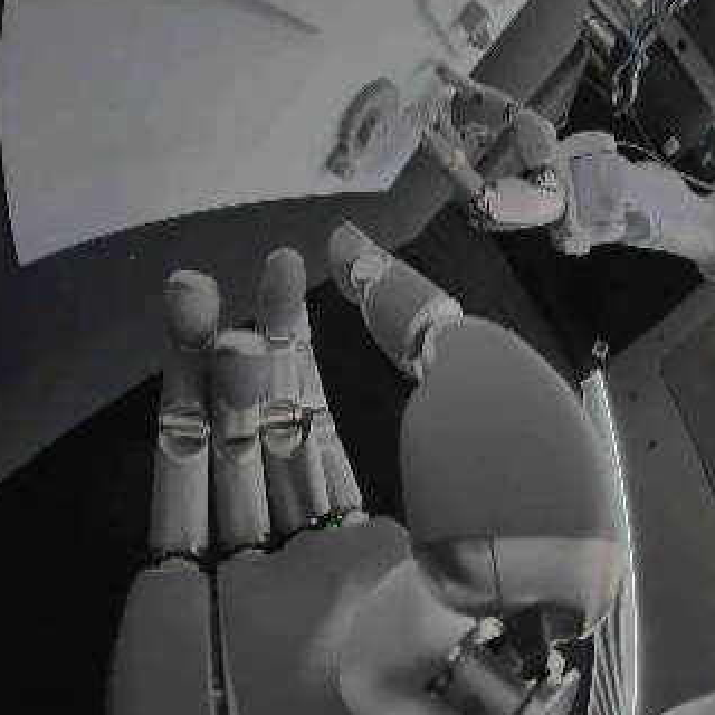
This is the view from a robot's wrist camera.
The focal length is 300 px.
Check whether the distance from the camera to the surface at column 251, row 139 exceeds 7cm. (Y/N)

Y

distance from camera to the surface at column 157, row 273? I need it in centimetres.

The distance from the camera to the surface at column 157, row 273 is 19.2cm.

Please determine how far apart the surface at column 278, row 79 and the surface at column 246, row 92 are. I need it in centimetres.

From the surface at column 278, row 79 to the surface at column 246, row 92 it is 2.0cm.

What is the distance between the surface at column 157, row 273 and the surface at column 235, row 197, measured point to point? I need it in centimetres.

As the crow flies, the surface at column 157, row 273 to the surface at column 235, row 197 is 7.4cm.

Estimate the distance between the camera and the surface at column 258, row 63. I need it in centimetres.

The range from the camera to the surface at column 258, row 63 is 12.4cm.

